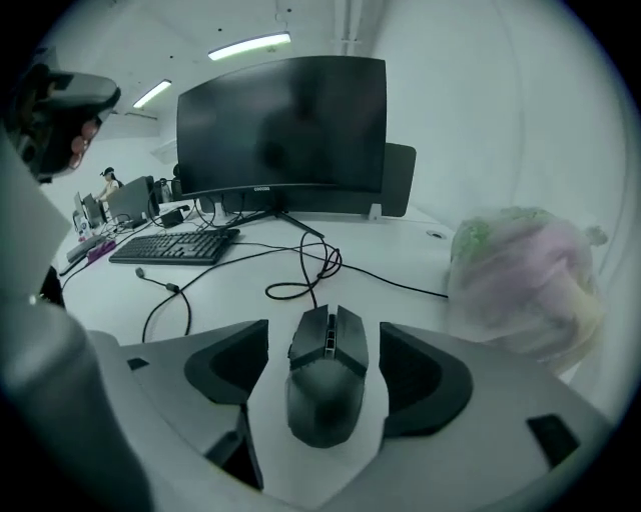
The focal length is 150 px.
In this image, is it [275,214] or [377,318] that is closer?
[377,318]

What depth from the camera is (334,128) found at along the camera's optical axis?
0.987ft

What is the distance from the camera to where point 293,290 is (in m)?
0.217

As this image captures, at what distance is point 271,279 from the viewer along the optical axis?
0.778 ft

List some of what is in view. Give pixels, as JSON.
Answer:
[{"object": "mouse", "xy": [326, 376]}]

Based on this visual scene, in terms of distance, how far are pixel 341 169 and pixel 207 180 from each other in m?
0.392

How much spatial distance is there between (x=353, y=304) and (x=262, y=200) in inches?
19.49

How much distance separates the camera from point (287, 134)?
31.2 centimetres

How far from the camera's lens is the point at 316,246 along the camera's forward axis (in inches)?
13.15

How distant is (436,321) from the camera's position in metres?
0.163

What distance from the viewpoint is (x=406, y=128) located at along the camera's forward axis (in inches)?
31.82

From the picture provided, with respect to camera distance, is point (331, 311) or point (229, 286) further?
point (229, 286)

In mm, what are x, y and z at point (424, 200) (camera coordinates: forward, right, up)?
(708, 569, 286)

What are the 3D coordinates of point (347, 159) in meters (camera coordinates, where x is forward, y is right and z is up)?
(0.335, 0.067, 0.230)

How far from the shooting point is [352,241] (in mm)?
362

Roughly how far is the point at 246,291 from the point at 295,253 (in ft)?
0.415

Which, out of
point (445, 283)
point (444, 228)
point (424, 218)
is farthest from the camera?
point (424, 218)

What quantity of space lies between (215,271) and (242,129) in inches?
14.19
